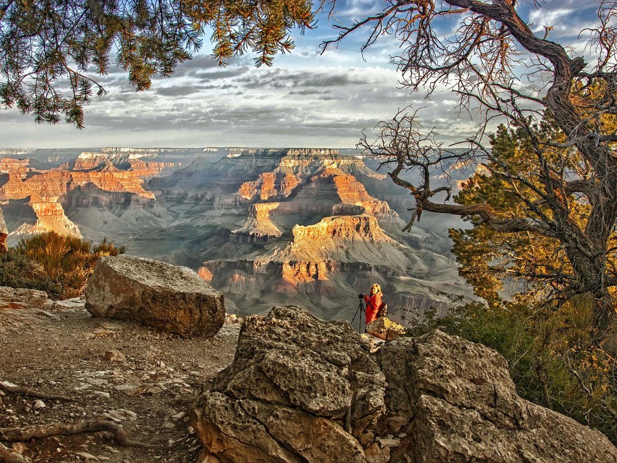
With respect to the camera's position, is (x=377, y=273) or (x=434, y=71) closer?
(x=434, y=71)

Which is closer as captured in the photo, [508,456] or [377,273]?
[508,456]

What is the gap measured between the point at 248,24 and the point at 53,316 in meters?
5.74

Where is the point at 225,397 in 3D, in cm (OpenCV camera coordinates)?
(-56, 112, 331)

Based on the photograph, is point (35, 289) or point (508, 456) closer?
point (508, 456)

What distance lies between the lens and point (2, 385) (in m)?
4.15

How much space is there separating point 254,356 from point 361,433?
92 centimetres

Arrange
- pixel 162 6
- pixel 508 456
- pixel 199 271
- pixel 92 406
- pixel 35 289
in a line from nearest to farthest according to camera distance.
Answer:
pixel 508 456
pixel 92 406
pixel 162 6
pixel 35 289
pixel 199 271

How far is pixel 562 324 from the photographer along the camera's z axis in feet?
17.2

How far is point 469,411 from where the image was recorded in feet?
11.3

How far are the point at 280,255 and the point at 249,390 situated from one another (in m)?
73.5

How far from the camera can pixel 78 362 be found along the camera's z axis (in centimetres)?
578

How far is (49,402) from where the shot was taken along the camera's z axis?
4223mm

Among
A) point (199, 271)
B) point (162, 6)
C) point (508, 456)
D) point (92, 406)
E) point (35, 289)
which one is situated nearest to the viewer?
point (508, 456)

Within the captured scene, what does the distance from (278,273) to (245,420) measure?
230ft

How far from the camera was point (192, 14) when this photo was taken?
5058mm

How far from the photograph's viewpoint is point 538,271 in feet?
33.6

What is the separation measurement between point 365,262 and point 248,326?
243 feet

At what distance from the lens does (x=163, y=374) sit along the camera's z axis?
19.3 feet

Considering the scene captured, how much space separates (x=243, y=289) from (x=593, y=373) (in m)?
67.6

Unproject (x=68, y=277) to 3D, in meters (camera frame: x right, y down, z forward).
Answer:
(-5.35, 1.03, 11.03)

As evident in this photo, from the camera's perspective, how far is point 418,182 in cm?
669

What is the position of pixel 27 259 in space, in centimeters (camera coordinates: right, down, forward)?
(-604, 59, 1060)
